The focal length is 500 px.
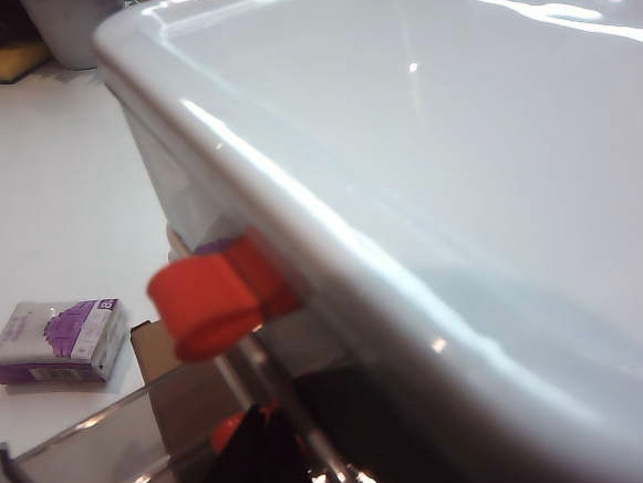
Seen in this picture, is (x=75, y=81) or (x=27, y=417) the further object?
(x=75, y=81)

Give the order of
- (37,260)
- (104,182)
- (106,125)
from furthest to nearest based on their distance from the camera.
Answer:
(106,125), (104,182), (37,260)

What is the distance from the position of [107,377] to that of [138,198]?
0.219m

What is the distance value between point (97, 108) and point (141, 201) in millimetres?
263

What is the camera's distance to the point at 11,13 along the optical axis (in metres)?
0.835

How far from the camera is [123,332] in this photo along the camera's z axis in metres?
0.363

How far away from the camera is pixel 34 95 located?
73.7 centimetres

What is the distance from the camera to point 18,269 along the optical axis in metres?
0.437

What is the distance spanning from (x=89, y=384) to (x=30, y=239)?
0.658 feet

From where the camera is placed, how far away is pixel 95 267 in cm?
43.1

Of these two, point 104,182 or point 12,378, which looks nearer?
point 12,378

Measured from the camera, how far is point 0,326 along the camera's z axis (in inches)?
15.27

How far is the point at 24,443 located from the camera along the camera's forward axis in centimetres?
30.9

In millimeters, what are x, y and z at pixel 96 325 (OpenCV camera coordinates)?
(-149, 55, 334)

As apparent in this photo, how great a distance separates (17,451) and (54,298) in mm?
132

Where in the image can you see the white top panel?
(454, 178)

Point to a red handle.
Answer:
[216, 293]

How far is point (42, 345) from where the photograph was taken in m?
0.324

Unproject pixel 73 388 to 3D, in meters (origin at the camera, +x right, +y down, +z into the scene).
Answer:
(-0.165, 0.098, 0.338)
